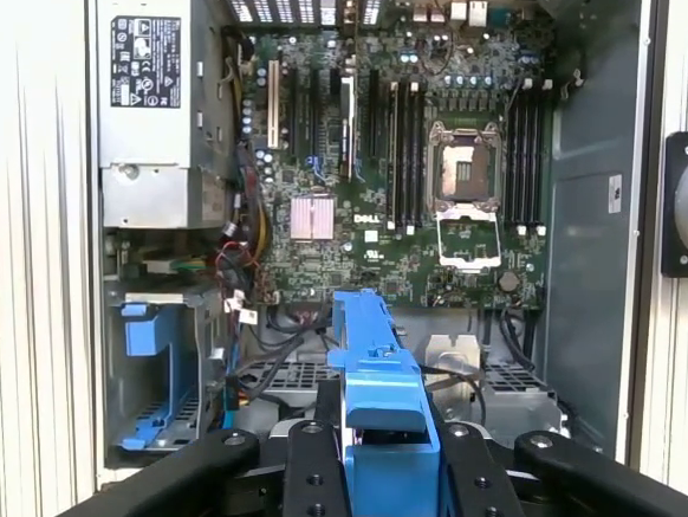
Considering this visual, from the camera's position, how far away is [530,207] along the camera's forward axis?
0.498 meters

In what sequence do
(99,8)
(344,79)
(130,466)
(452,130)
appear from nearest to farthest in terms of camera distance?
1. (99,8)
2. (130,466)
3. (344,79)
4. (452,130)

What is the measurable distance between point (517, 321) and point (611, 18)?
305 mm

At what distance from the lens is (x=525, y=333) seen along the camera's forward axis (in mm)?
532

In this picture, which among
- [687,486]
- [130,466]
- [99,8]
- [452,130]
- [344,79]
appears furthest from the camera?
[687,486]

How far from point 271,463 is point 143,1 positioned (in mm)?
345

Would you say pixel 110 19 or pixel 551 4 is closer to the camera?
pixel 110 19

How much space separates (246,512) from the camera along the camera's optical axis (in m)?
0.104

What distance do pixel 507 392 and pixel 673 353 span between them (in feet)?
0.839

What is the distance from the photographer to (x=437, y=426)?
0.116 metres

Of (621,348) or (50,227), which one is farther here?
(50,227)

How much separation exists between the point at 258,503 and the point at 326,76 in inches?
17.81

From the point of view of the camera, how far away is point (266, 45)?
0.479 meters

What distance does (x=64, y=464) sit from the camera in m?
0.358

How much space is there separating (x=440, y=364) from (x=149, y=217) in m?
0.276

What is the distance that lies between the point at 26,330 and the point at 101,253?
259 mm

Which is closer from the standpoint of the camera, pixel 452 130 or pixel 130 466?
pixel 130 466

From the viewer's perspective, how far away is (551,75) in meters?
0.485

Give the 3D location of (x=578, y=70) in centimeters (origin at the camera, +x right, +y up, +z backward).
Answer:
(22.2, 17.8, -44.2)

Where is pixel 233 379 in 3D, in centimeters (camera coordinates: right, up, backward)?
(-7.2, -7.9, -30.5)

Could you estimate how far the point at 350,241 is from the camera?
498 mm

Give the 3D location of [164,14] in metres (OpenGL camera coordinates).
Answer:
(-0.129, 0.176, -0.332)

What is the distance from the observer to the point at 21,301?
52.0cm
